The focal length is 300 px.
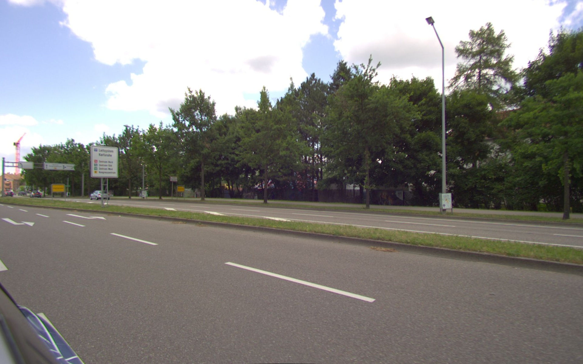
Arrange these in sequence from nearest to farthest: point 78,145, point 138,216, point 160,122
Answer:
point 138,216 → point 160,122 → point 78,145

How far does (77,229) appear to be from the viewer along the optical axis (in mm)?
11097

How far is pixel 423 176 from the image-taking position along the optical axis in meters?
23.6

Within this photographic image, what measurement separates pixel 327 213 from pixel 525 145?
1365 cm

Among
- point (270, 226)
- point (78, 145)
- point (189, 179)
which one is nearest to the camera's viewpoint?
point (270, 226)

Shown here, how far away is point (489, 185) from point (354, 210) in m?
11.9

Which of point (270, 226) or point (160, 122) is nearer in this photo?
point (270, 226)

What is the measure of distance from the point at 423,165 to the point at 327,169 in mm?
11175

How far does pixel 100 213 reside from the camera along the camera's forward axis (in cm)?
1712

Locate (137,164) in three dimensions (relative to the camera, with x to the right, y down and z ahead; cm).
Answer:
(-2231, -244, 4525)

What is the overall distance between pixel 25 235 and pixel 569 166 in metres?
26.0

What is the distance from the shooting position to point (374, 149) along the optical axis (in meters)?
24.8

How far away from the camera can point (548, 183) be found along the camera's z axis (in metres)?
19.1

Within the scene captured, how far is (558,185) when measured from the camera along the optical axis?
20616mm

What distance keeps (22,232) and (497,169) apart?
93.0 feet

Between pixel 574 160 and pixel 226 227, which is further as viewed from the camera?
pixel 574 160

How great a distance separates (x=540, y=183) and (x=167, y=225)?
21.7 m

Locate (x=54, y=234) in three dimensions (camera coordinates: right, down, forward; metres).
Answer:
(-7.46, 1.69, 9.73)

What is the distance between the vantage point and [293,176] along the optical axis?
125ft

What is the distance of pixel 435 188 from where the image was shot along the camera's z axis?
2932 cm

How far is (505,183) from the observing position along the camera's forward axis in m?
22.5

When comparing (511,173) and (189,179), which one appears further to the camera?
(189,179)

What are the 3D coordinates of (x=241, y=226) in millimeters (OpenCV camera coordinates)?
(-1508, 1459, 10044)
